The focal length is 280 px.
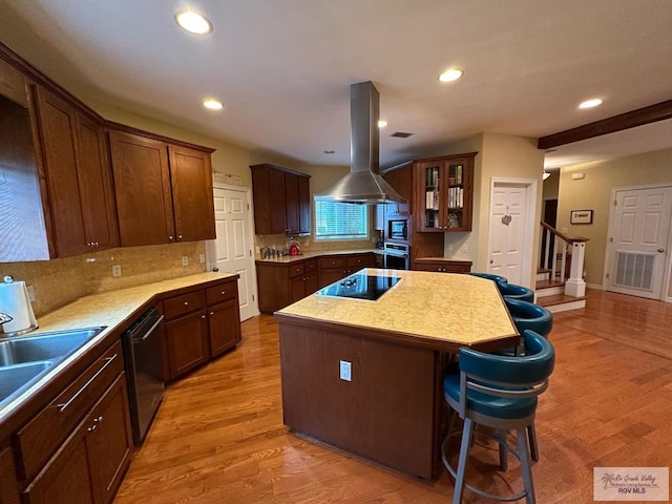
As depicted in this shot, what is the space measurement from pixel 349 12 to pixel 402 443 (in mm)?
2398

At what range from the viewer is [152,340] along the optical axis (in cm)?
212

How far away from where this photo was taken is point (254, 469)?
170 cm

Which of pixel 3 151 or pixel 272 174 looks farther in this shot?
pixel 272 174

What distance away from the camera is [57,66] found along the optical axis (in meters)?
1.96

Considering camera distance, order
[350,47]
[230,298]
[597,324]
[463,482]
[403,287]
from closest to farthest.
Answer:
1. [463,482]
2. [350,47]
3. [403,287]
4. [230,298]
5. [597,324]

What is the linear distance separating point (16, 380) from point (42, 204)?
36.3 inches

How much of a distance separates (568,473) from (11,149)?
364cm

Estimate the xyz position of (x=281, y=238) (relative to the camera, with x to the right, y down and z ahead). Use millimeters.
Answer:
(-977, -237, 5039)

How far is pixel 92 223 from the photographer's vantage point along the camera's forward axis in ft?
6.77

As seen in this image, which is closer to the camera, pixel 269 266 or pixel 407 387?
pixel 407 387

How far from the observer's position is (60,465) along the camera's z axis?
3.57 ft

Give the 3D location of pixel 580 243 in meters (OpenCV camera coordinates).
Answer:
(4.29, -0.16, 4.90)

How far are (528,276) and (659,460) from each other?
109 inches

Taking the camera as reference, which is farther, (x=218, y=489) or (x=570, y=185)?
(x=570, y=185)

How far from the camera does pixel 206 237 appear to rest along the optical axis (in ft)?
10.4

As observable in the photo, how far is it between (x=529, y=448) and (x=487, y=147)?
3.37 metres

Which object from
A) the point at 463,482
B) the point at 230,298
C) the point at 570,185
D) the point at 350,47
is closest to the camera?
the point at 463,482

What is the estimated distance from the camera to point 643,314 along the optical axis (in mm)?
4199

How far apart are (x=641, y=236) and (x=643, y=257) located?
0.38 metres

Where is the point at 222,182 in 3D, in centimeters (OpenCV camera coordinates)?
(-153, -94, 375)

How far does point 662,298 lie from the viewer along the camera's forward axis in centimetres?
483

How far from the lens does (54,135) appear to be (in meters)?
1.67
